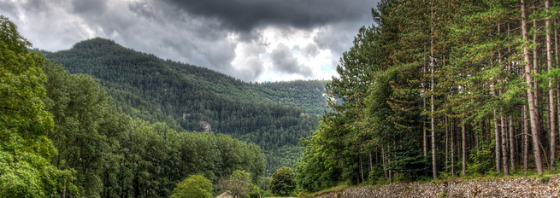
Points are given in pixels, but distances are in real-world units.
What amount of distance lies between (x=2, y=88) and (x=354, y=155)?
3342 cm

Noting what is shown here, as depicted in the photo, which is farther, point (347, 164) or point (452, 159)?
point (347, 164)

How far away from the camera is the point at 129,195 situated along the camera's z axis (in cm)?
6787

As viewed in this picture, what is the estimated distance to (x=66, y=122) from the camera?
38.7m

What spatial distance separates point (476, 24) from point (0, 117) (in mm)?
22154

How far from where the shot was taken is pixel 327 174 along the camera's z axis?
173 feet

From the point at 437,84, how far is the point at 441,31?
11.5 feet

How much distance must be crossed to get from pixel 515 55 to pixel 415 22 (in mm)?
10111

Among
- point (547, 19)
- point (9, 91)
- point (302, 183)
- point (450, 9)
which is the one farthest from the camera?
point (302, 183)

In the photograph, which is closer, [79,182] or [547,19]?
[547,19]

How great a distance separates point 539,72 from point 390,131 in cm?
1322

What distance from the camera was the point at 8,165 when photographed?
13785 millimetres

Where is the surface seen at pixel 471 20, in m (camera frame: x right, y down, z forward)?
(10.00, -4.12, 22.05)

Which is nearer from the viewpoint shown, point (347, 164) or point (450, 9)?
point (450, 9)

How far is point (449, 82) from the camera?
25502 millimetres

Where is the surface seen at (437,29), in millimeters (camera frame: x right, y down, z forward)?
(10384, -4642, 27853)

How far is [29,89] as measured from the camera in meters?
15.5

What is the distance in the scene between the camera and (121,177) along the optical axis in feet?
205

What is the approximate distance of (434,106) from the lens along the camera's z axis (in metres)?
30.6

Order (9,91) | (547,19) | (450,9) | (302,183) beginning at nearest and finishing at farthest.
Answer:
(9,91) < (547,19) < (450,9) < (302,183)

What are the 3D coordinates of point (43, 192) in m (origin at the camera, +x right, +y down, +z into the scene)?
(-8.41, 3.31, 14.69)

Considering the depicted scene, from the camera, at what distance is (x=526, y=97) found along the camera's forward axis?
23721mm

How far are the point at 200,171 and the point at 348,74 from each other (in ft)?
155
